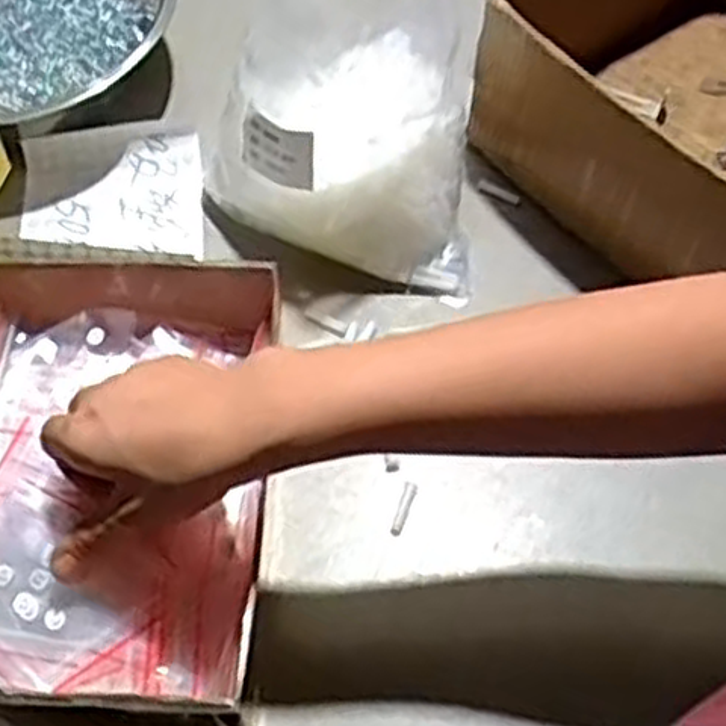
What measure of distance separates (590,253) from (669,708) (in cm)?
28.1

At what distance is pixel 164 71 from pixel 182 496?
16.09 inches

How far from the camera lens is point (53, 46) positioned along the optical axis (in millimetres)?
763

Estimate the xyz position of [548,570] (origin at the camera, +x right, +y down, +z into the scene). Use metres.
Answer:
(0.096, 0.109, 0.567)

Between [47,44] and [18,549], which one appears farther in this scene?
[47,44]

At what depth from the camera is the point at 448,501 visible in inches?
23.11

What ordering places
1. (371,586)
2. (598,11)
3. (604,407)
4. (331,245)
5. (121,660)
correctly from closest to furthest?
(604,407) → (121,660) → (371,586) → (331,245) → (598,11)

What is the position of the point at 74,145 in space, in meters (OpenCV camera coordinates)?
(-0.202, -0.152, 0.708)

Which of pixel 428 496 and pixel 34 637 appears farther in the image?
pixel 428 496

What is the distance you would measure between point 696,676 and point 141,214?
0.433m

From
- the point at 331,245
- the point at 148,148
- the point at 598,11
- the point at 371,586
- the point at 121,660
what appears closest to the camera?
the point at 121,660

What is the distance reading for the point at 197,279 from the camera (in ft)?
1.943

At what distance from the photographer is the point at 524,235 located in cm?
69.1

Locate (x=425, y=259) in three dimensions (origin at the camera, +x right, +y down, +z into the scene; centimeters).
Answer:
(3.8, -6.6, 66.1)

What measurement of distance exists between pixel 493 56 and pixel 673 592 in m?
0.335

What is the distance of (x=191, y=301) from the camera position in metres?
0.604

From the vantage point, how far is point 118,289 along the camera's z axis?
1.956 feet

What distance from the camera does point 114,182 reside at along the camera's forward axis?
0.705 metres

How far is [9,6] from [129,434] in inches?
19.00

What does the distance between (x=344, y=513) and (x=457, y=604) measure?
7.7 centimetres

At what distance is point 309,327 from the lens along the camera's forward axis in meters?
0.647

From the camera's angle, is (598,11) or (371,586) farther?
(598,11)

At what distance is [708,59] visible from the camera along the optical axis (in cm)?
77.3
